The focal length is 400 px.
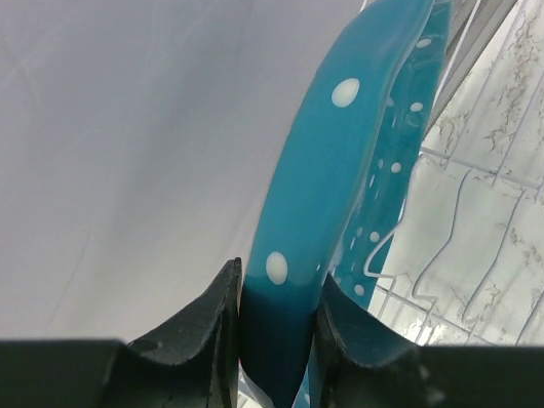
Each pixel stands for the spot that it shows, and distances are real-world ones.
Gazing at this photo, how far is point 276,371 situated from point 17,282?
166 millimetres

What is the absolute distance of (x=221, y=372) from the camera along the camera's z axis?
0.08 meters

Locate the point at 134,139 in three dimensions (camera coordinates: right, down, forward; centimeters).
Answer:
(-7.0, -3.3, 20.7)

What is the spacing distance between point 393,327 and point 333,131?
0.28m

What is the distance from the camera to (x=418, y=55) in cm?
17.4

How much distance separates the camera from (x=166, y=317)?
31.4 centimetres

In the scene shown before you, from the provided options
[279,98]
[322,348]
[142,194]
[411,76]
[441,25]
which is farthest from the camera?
[279,98]

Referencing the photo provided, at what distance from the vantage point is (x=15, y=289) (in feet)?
0.67

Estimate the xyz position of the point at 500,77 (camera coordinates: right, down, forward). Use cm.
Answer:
(17.9, -9.9, 31.2)

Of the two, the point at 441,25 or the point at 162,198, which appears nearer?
the point at 441,25

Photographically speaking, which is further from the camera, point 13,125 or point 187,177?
point 187,177

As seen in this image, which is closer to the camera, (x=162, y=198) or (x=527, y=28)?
(x=162, y=198)

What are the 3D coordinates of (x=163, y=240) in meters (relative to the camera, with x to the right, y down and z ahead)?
(-0.071, 0.024, 0.263)

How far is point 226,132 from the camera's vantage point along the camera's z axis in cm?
24.9

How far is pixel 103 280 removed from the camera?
24.5 centimetres

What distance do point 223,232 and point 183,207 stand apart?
0.05m

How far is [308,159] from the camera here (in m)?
0.10

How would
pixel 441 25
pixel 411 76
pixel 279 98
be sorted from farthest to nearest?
pixel 279 98, pixel 411 76, pixel 441 25

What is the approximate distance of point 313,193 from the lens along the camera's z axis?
0.10m

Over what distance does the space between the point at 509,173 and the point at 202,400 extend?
1.010ft

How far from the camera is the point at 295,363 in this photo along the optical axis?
0.10 meters

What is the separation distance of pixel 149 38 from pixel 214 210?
129 millimetres

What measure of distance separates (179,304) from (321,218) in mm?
251
